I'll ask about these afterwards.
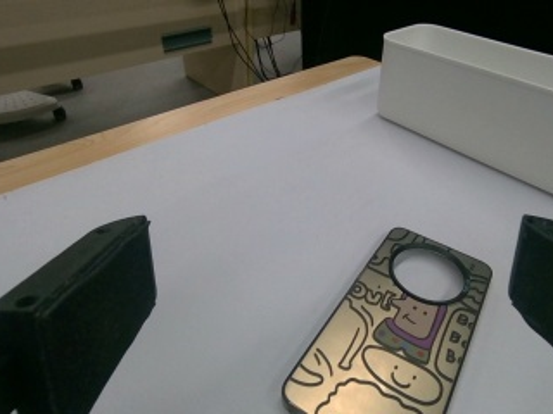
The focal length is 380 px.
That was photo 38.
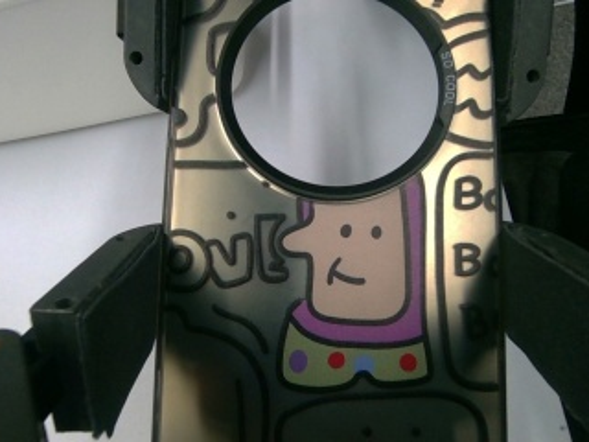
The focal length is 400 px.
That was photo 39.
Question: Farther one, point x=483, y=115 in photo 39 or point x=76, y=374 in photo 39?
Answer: point x=483, y=115 in photo 39

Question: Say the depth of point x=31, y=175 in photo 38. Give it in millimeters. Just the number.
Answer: 387

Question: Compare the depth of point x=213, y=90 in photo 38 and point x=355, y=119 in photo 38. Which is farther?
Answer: point x=213, y=90 in photo 38

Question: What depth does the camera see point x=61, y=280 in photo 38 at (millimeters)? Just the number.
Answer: 63

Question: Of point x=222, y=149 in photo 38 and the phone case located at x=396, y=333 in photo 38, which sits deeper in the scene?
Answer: point x=222, y=149 in photo 38

